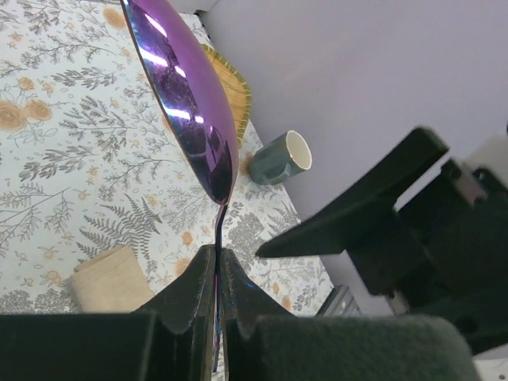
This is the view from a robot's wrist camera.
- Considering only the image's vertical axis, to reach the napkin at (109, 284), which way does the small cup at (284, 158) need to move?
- Down
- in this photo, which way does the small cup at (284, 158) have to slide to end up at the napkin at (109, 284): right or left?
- Left
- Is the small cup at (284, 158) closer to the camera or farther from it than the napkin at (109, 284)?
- Farther
